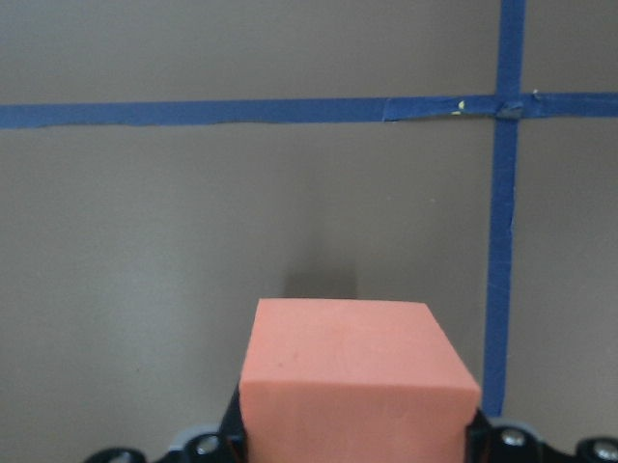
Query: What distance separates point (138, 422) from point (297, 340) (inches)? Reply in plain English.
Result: I'd say 4.2 inches.
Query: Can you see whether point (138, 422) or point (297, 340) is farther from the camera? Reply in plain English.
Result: It's point (138, 422).
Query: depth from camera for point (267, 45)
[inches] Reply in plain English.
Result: About 7.2 inches from the camera.
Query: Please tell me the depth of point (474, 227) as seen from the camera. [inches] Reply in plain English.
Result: Somewhere near 7.4 inches.
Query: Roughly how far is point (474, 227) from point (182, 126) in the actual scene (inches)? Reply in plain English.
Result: Around 5.1 inches, point to point.
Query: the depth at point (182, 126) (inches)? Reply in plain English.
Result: Point (182, 126) sits about 7.3 inches away.
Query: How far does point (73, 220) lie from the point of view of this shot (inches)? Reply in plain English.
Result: About 7.6 inches from the camera.
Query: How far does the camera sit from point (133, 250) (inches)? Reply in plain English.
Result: 7.6 inches from the camera.
